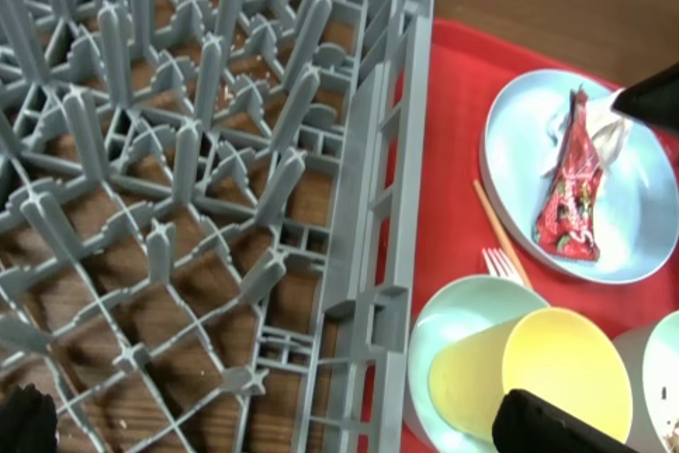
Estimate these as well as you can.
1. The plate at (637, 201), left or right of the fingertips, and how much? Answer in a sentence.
It comes to 0.305 meters to the right.
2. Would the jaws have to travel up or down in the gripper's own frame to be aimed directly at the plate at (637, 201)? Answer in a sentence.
You'd move down.
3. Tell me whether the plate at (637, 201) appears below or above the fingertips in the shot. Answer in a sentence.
The plate at (637, 201) appears above the fingertips in the shot.
